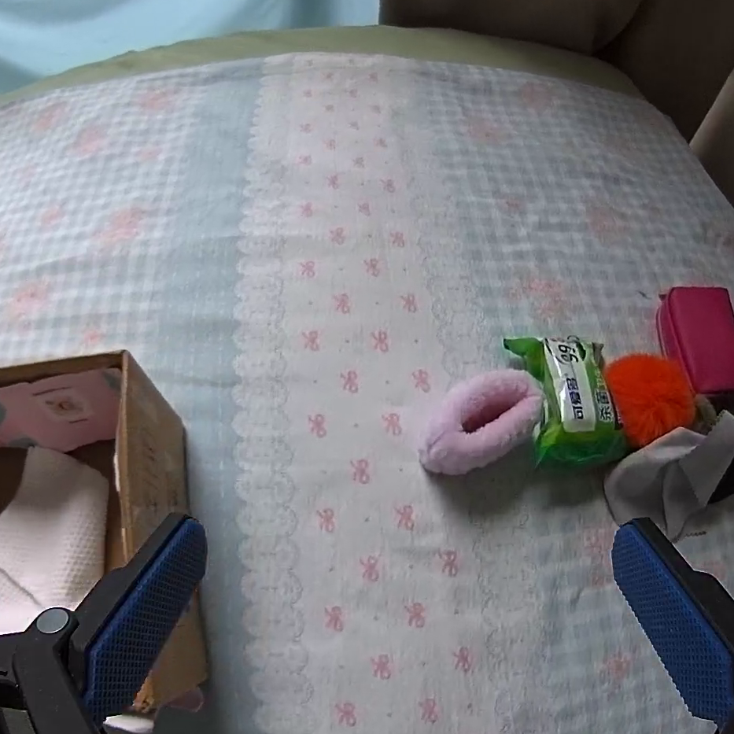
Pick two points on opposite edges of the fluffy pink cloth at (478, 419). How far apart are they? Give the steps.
Physical size ≈ 4.8 cm
Endpoints: (461, 382), (496, 459)
Apparent size = √((496 − 461)² + (459 − 382)²) = 85 px
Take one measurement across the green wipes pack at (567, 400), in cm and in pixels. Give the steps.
Physical size ≈ 8.3 cm
Endpoints: (551, 338), (584, 466)
Apparent size = √((584 − 551)² + (466 − 338)²) = 132 px
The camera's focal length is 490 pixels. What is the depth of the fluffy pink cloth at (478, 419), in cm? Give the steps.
Depth = focal length × physical size ÷ apparent size = 490 × 4.8 ÷ 85 = 27.7 cm
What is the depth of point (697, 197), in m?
0.461
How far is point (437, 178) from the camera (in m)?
0.410
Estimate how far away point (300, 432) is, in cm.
30.4
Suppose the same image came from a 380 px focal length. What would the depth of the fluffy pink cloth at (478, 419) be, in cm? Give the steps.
Depth = focal length × physical size ÷ apparent size = 380 × 4.8 ÷ 85 = 21.5 cm
